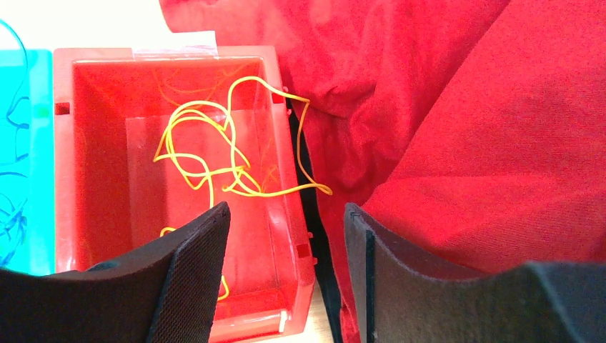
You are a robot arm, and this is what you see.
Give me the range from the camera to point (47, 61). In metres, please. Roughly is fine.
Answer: 0.16
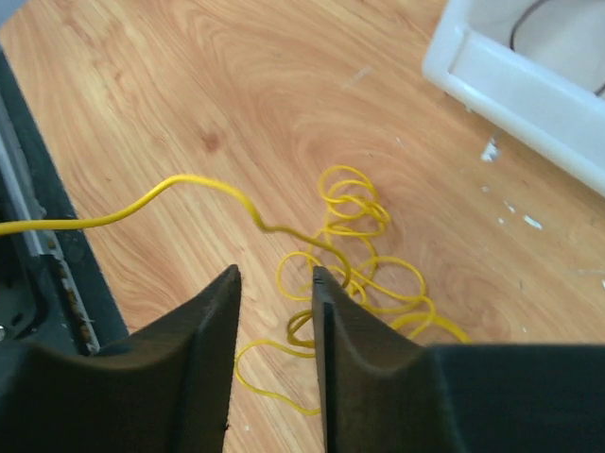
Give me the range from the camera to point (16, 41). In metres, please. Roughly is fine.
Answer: 0.42
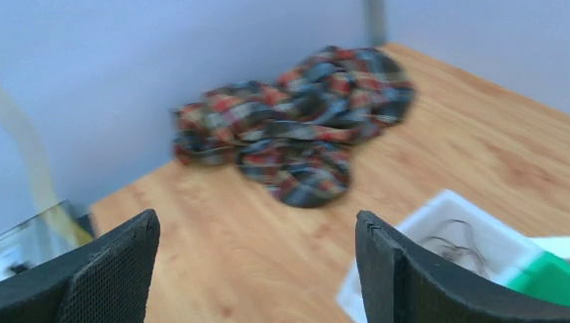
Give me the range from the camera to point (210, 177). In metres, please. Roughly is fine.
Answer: 0.73
